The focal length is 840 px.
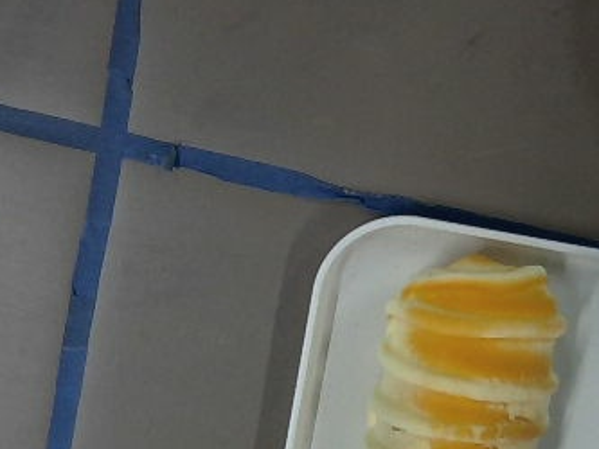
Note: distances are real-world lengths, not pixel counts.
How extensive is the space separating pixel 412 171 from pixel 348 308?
0.192 feet

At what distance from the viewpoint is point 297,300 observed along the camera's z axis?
0.328 meters

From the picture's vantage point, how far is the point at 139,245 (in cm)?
32.9

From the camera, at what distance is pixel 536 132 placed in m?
0.312

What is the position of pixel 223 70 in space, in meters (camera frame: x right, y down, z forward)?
(-0.028, -0.057, 0.316)

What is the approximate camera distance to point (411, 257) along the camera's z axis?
321 millimetres

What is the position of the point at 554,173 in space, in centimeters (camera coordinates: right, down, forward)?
(9.7, -2.0, 31.5)

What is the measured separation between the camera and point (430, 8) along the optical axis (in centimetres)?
30.8

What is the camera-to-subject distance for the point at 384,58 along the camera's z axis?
0.312 m

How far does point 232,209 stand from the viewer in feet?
1.063

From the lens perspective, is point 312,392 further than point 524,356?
Yes

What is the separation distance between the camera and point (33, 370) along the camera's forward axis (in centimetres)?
33.9

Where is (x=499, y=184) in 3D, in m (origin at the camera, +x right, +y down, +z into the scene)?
(0.076, -0.015, 0.316)

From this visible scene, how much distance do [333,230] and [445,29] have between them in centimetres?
8.5

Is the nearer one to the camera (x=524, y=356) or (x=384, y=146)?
(x=524, y=356)

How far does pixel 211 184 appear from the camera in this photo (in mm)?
323

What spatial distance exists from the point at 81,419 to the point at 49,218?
8.3 centimetres

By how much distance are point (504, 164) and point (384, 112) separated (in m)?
0.050

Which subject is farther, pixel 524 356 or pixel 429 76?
pixel 429 76

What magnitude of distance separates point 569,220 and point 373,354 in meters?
0.092

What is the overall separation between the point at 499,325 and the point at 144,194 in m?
0.142
